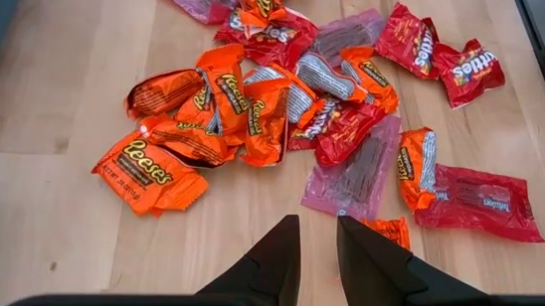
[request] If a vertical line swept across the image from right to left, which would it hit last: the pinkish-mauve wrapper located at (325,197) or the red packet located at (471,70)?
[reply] the pinkish-mauve wrapper
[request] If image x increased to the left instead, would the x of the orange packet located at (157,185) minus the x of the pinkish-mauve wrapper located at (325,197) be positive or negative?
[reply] positive
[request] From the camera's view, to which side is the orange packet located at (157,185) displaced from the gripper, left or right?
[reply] left
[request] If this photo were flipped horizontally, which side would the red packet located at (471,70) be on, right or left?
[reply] left
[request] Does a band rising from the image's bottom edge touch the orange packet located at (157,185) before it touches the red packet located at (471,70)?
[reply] yes
